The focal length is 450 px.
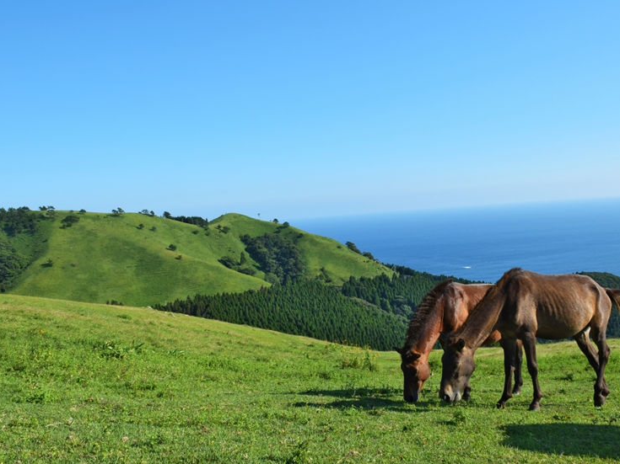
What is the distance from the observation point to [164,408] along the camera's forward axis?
11.9m

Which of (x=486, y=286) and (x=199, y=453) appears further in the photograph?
(x=486, y=286)

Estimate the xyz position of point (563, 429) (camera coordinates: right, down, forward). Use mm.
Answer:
(5658, 4412, 10127)

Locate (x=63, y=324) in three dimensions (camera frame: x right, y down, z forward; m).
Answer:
(-13.82, 5.22, 25.05)

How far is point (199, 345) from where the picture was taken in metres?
26.4

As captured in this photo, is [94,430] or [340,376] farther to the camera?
[340,376]

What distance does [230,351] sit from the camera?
2641cm

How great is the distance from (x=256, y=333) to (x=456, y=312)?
31.0 meters

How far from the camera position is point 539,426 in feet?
33.9

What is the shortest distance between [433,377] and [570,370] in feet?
21.8

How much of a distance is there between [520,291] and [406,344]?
3504 mm

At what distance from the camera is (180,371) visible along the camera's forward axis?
18.5 metres

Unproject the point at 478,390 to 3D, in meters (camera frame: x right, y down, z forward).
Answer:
(5.79, 5.46, 15.56)

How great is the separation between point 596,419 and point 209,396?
10799mm

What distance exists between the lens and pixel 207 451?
8212 mm

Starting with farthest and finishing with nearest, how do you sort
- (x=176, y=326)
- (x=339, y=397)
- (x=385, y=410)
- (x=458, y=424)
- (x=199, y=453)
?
(x=176, y=326), (x=339, y=397), (x=385, y=410), (x=458, y=424), (x=199, y=453)

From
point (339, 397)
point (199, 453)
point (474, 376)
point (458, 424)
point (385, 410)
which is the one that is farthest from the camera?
point (474, 376)

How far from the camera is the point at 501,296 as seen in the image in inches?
488

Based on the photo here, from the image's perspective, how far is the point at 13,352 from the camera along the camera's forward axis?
716 inches

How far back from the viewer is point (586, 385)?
16266mm

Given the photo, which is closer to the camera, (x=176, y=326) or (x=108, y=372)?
(x=108, y=372)

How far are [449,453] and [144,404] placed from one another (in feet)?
26.7

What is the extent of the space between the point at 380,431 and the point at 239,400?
5.28 m
